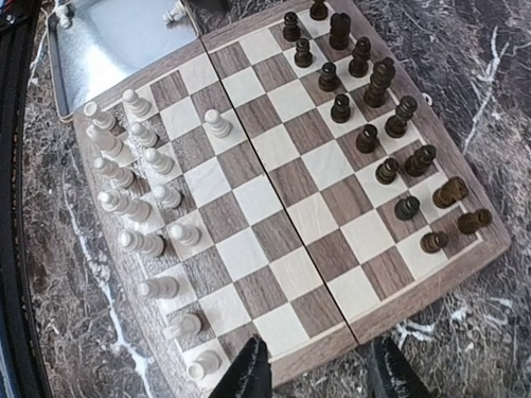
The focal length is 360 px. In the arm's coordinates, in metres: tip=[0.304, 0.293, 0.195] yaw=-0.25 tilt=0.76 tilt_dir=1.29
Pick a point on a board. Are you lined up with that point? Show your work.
Board: pixel (304, 262)
Where the gripper would land if lowered vertically: (312, 311)
Error right in the image: about -0.005 m
Error up in the image: about 0.035 m
Image right, in the arm's axes = (cos(yaw), sin(yaw)) = (cos(-0.25), sin(-0.25)) = (0.969, -0.247)
Image up, in the arm's axes = (-sin(yaw), cos(yaw)) = (0.247, 0.969)
Move = error right * image right + error up * image up = -0.005 * (0.969, -0.247) + 0.035 * (0.247, 0.969) = (0.004, 0.035) m
Goal = tip + move = (0.304, 0.293) + (0.004, 0.035) = (0.308, 0.328) m
Distance to move = sqrt(0.004^2 + 0.035^2) = 0.035 m
Lined up (within 0.02 m)? 0.035 >= 0.02, so no
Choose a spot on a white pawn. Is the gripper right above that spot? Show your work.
White pawn: pixel (219, 125)
Where the gripper would land if lowered vertically: (312, 311)
Error right in the image: about -0.072 m
Error up in the image: about 0.136 m
Image right, in the arm's axes = (cos(yaw), sin(yaw)) = (cos(-0.25), sin(-0.25)) = (0.969, -0.247)
Image up, in the arm's axes = (-sin(yaw), cos(yaw)) = (0.247, 0.969)
Move = error right * image right + error up * image up = -0.072 * (0.969, -0.247) + 0.136 * (0.247, 0.969) = (-0.036, 0.150) m
Goal = tip + move = (0.304, 0.293) + (-0.036, 0.150) = (0.268, 0.443) m
Distance to move = sqrt((-0.036)^2 + 0.150^2) = 0.154 m
Lined up (within 0.02 m)? 0.154 >= 0.02, so no
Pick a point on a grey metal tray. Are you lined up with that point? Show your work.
Grey metal tray: pixel (119, 34)
Where the gripper would land if lowered vertically: (312, 311)
Error right in the image: about -0.212 m
Error up in the image: about 0.264 m
Image right, in the arm's axes = (cos(yaw), sin(yaw)) = (cos(-0.25), sin(-0.25)) = (0.969, -0.247)
Image up, in the arm's axes = (-sin(yaw), cos(yaw)) = (0.247, 0.969)
Move = error right * image right + error up * image up = -0.212 * (0.969, -0.247) + 0.264 * (0.247, 0.969) = (-0.140, 0.308) m
Goal = tip + move = (0.304, 0.293) + (-0.140, 0.308) = (0.164, 0.601) m
Distance to move = sqrt((-0.140)^2 + 0.308^2) = 0.338 m
Lined up (within 0.02 m)? 0.338 >= 0.02, so no
